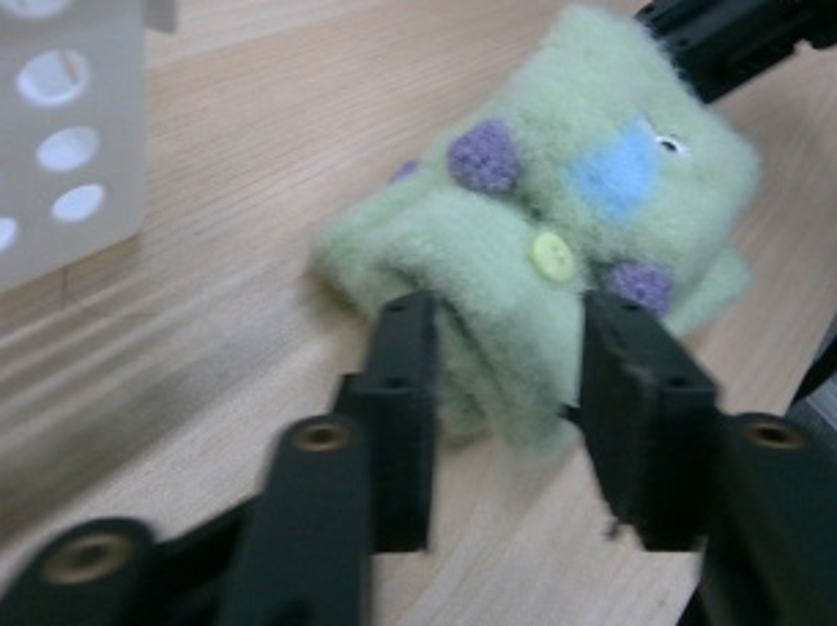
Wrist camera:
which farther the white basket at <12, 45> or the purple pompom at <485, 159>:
the purple pompom
